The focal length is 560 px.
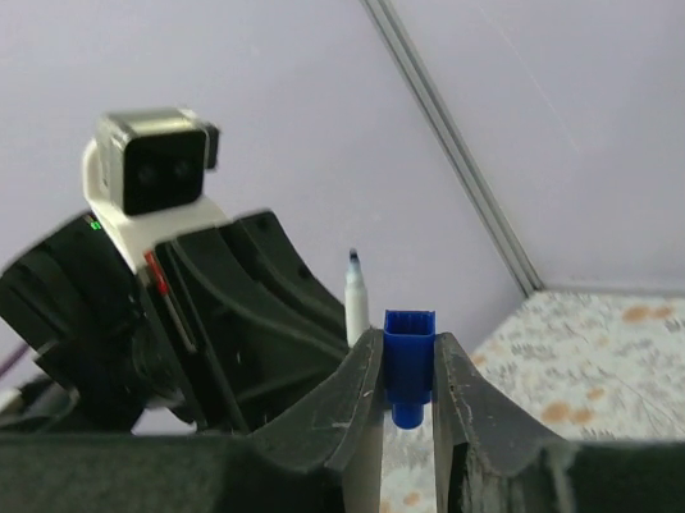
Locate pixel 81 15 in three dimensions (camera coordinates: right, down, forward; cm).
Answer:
(-32.3, -30.1, 74.7)

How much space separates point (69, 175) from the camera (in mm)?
738

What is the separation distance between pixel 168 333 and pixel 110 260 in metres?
0.080

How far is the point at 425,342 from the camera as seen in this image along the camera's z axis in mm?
133

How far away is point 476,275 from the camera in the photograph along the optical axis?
38.41 inches

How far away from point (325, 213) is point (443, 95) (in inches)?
11.03

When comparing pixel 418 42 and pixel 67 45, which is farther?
pixel 418 42

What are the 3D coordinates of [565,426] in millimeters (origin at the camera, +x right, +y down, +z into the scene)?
(267, 204, 628)

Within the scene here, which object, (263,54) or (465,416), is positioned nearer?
(465,416)

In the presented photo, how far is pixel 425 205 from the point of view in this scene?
0.936 metres

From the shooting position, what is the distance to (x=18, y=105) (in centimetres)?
71.9

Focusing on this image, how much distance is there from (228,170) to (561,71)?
472 mm

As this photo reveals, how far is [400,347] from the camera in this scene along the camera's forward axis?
13.4 cm

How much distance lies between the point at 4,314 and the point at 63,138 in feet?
1.563

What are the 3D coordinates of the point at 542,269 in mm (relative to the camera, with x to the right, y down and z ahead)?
(364, 23, 971)

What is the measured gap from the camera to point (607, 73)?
2.118 ft

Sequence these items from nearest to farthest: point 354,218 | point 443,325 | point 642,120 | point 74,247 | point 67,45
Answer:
point 74,247 < point 642,120 < point 67,45 < point 354,218 < point 443,325

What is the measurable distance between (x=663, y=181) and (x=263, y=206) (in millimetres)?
549

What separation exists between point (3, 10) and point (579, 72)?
70.0 centimetres

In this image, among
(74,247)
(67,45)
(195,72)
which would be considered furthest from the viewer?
(195,72)

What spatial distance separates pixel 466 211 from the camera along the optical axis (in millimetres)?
970

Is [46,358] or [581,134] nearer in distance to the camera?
[46,358]

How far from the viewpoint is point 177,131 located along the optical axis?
25.9cm
